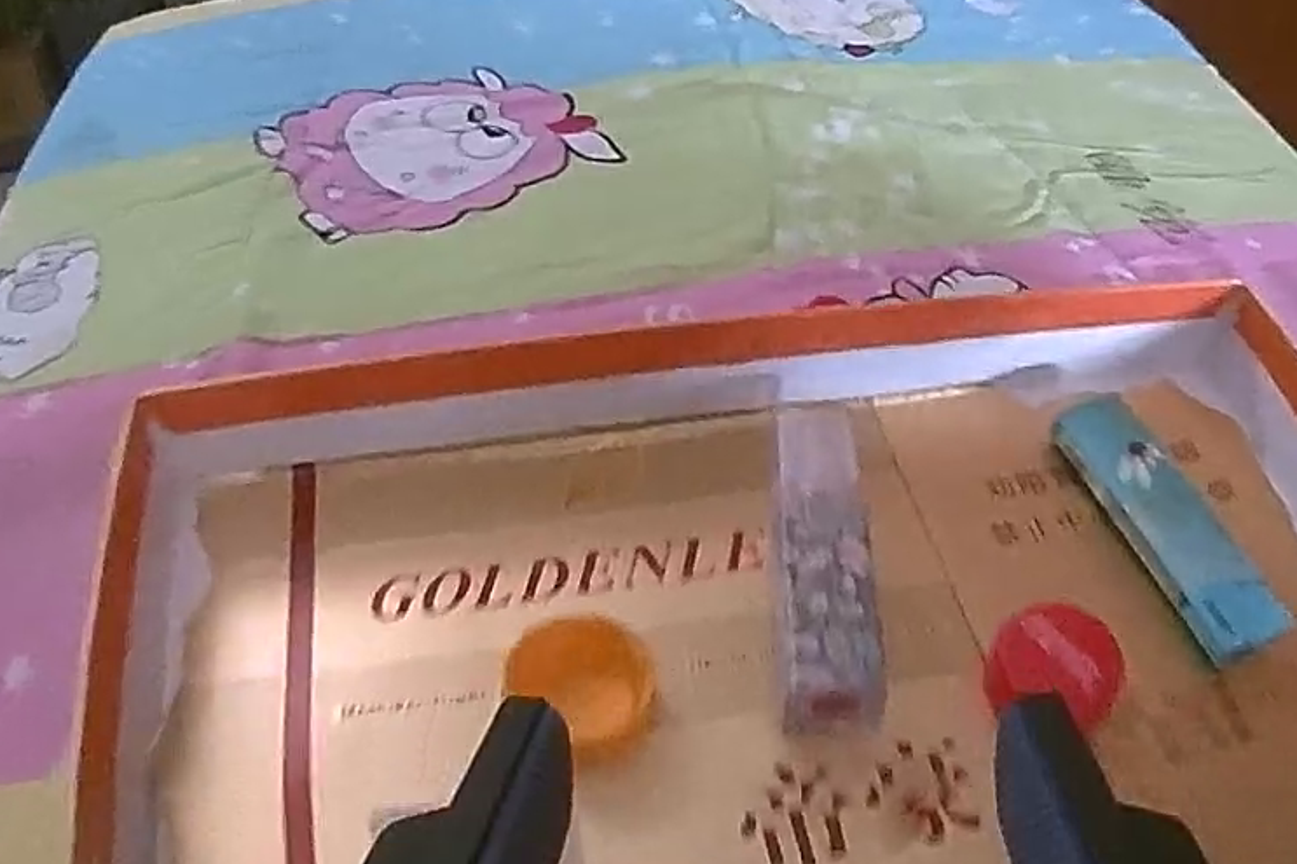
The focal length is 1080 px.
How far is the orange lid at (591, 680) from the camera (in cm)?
21.7
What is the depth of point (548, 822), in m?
0.106
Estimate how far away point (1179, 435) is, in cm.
28.4
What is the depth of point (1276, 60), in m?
0.727
